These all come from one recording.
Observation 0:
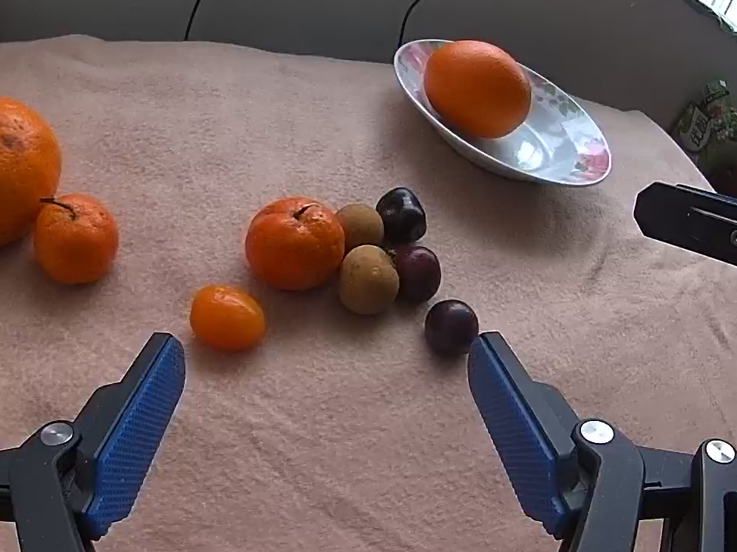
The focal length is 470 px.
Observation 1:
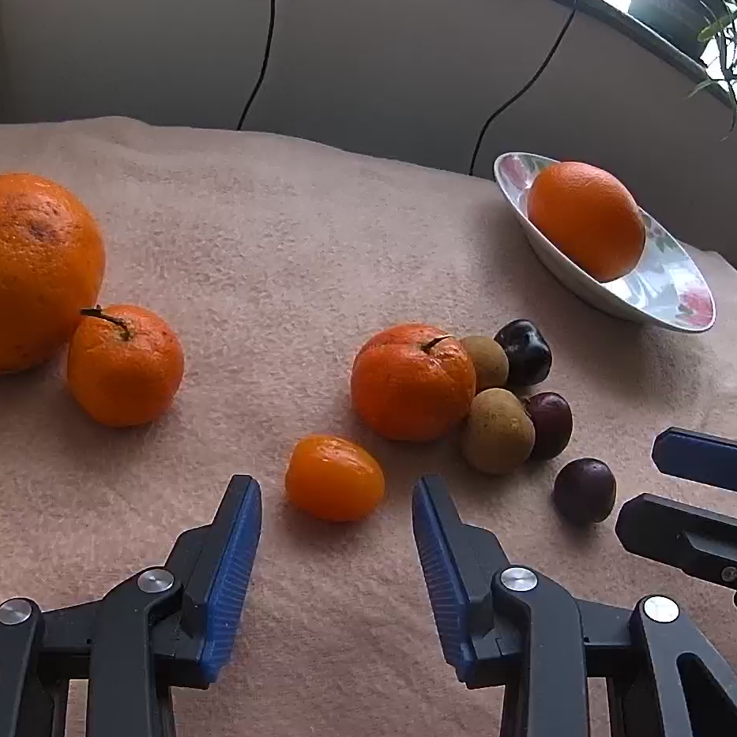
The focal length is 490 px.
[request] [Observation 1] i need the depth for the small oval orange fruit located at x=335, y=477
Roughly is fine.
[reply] Estimated at 129 millimeters.
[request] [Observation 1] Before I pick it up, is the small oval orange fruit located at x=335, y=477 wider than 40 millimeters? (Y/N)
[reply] N
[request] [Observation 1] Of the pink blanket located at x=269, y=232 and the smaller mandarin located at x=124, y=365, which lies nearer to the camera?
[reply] Should be the smaller mandarin.
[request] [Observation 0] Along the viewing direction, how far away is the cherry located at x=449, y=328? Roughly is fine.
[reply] Looks like 183 millimeters.
